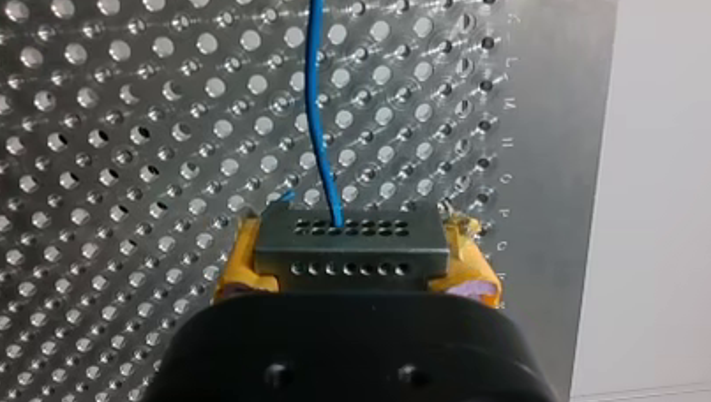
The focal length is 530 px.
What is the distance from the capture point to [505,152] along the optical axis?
278 millimetres

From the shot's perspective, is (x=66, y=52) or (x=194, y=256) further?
(x=194, y=256)

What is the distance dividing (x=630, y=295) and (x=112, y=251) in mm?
1143

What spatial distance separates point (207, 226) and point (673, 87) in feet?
3.171

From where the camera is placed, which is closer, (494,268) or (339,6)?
(339,6)

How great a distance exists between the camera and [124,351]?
311mm

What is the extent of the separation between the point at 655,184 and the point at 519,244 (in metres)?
0.890

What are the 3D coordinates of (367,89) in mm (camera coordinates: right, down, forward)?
(6, -55, 260)

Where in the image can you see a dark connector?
(351,233)

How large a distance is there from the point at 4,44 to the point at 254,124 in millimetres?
117

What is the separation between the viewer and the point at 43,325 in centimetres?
30.0

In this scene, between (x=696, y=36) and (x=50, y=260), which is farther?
(x=696, y=36)

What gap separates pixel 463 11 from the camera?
0.817ft

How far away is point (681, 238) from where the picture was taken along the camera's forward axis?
3.610 feet

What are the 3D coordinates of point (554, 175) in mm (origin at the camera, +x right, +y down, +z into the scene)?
(107, -14, 286)

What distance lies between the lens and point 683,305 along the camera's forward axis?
3.849ft

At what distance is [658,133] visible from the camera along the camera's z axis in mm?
999

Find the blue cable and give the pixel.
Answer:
(314, 101)

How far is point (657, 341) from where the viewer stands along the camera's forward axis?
1207 mm
